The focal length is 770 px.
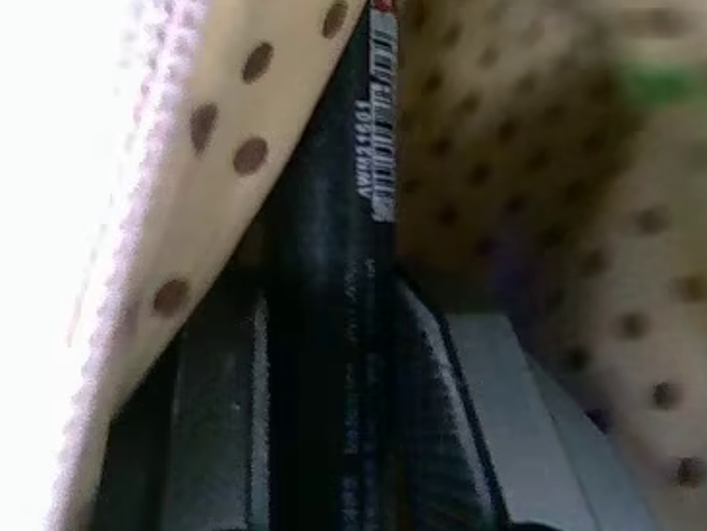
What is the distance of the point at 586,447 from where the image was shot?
6.7cm

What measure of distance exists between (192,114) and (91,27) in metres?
0.01

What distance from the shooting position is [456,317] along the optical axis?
7.8cm

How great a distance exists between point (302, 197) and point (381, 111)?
14 mm

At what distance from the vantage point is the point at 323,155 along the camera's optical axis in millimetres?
85

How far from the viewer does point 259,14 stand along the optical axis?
0.218 ft

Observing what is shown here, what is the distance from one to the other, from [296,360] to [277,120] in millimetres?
27

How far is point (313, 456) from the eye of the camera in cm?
8.5

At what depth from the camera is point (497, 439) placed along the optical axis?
66 mm

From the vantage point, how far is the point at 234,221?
71 millimetres

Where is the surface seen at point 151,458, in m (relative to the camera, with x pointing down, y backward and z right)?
(0.016, -0.061, -0.016)

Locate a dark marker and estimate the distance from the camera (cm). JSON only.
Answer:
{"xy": [344, 265], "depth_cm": 8.6}

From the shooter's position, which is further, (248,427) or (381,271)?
(381,271)

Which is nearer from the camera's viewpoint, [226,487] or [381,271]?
[226,487]

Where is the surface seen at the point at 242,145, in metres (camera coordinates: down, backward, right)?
(-0.011, -0.070, -0.010)

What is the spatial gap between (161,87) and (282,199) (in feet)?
0.09

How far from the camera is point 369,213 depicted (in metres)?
0.09
